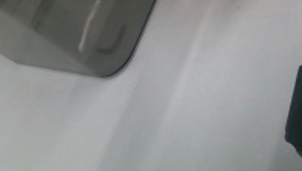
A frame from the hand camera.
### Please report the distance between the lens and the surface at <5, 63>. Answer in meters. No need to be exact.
around 0.32 m

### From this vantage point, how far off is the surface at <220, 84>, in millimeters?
around 177 mm

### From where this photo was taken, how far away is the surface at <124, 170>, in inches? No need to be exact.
around 7 in

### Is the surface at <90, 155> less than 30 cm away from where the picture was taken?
yes

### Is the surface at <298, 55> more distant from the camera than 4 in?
yes

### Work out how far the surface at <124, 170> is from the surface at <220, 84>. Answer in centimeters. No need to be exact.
around 7 cm

